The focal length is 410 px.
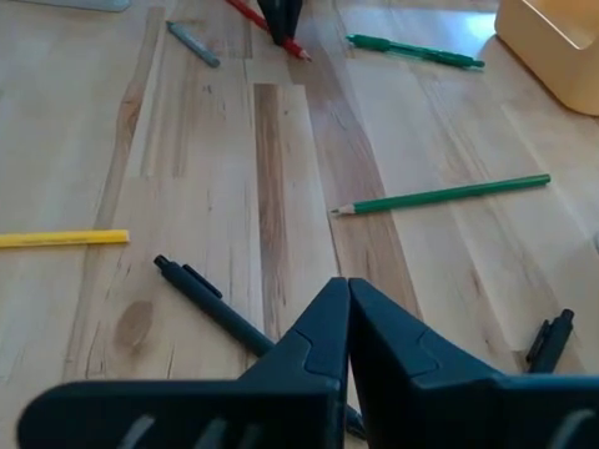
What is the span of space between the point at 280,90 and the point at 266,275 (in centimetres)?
18.2

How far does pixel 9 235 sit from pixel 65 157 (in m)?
0.067

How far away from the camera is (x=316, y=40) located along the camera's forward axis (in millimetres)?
402

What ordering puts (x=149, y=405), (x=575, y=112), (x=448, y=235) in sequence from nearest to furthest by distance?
(x=149, y=405) → (x=448, y=235) → (x=575, y=112)

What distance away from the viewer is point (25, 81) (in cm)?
32.2

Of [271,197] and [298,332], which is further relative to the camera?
[271,197]

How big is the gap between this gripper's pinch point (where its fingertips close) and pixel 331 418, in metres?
0.072

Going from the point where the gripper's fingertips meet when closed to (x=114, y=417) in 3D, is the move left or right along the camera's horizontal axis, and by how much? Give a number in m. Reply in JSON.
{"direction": "left", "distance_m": 0.031}

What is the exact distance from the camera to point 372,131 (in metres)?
0.321

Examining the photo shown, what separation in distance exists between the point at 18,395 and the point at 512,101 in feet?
1.366

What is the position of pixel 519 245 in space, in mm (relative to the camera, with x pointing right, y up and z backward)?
(145, -13, -260)

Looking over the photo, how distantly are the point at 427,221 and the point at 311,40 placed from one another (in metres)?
0.238

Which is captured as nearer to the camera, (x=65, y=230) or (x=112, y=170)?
(x=65, y=230)

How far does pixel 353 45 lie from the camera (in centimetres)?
40.4

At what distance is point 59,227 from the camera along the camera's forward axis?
0.239 m

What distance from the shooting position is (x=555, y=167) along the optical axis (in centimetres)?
31.2

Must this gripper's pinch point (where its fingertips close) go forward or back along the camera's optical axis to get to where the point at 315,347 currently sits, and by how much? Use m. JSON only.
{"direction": "back", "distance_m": 0.041}

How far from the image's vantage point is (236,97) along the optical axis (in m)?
0.332

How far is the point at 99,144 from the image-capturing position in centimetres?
28.5

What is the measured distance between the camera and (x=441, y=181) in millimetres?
291

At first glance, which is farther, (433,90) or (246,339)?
(433,90)

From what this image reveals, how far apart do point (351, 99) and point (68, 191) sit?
22.6cm

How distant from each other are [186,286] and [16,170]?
14.7 centimetres

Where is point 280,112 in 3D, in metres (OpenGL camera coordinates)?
(-0.015, 0.090, -0.325)

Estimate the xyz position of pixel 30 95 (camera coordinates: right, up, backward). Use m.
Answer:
(-0.204, 0.098, -0.312)

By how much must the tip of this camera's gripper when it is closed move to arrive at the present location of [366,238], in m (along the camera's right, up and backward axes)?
(0.028, 0.010, -0.144)

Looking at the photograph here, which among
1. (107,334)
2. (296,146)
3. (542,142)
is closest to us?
(107,334)
